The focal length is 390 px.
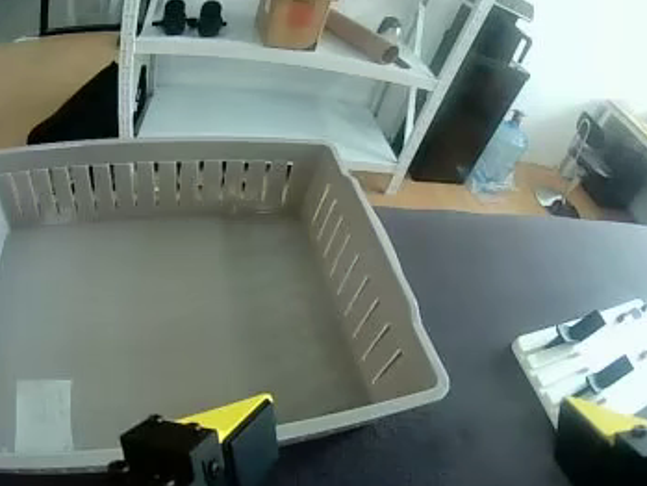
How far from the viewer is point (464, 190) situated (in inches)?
76.16

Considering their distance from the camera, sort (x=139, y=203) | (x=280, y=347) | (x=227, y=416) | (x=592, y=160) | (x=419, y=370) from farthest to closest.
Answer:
(x=592, y=160) → (x=139, y=203) → (x=280, y=347) → (x=419, y=370) → (x=227, y=416)

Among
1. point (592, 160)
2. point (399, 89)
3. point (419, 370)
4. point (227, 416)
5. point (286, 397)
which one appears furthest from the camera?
point (592, 160)

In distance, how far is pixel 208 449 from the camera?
7.2 centimetres

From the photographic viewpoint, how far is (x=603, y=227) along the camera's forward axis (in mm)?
562

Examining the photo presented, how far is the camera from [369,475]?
225 mm

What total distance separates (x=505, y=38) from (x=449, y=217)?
1433 mm

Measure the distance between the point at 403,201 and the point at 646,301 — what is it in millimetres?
1315

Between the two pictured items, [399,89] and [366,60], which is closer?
[366,60]

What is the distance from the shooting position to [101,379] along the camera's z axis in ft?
0.751

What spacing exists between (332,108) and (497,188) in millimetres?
993

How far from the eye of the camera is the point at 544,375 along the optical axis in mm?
302

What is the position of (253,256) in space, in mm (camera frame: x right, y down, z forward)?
(-62, 12, 337)

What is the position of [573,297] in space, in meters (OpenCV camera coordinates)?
(0.303, 0.067, 0.403)

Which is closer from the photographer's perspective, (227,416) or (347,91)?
(227,416)

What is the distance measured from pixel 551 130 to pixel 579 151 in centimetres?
48.9

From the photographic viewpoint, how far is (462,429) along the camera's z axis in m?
0.261

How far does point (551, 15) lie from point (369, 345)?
2.190 m

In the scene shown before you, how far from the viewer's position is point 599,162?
1879 millimetres

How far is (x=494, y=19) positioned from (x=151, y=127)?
1.481 meters

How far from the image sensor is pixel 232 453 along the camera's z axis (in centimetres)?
8.2

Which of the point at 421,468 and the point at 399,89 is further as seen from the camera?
the point at 399,89

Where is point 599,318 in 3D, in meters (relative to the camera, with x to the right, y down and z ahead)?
(0.283, 0.078, 0.326)
